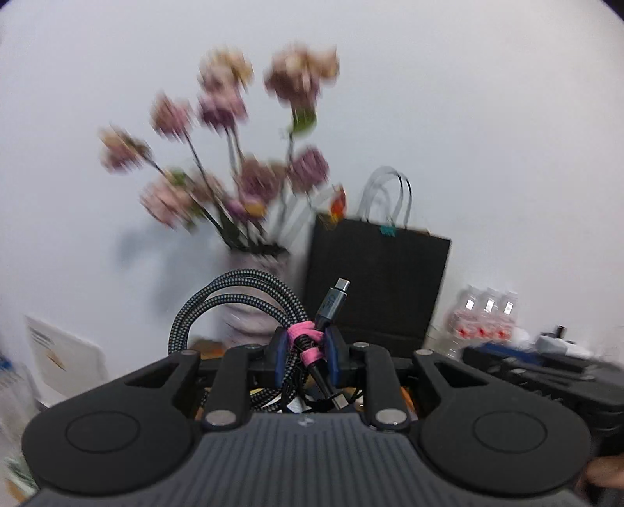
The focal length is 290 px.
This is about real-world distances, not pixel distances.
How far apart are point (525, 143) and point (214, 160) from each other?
2.475 feet

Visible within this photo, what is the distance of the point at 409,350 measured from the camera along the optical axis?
20.88 inches

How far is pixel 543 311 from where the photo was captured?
63.3cm

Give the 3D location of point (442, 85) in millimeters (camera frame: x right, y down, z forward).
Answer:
(304, -399, 525)

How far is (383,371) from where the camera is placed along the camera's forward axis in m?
0.082

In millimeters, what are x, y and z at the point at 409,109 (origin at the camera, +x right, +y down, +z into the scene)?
(218, -327, 542)

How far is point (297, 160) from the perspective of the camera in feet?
1.312

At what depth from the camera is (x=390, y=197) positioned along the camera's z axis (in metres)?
0.583

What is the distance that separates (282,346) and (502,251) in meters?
0.691

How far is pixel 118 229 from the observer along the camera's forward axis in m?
0.612

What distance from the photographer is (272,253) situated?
50.2 centimetres

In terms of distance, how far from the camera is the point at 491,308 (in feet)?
1.973

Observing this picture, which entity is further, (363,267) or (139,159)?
(363,267)

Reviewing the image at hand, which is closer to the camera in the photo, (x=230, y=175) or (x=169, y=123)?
(x=169, y=123)

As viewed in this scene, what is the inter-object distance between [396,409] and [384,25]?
0.748 metres

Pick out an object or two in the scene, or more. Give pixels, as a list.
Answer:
- coiled braided black-and-grey USB cable [242, 300]

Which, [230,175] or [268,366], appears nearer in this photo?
[268,366]

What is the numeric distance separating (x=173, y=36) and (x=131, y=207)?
1.490ft
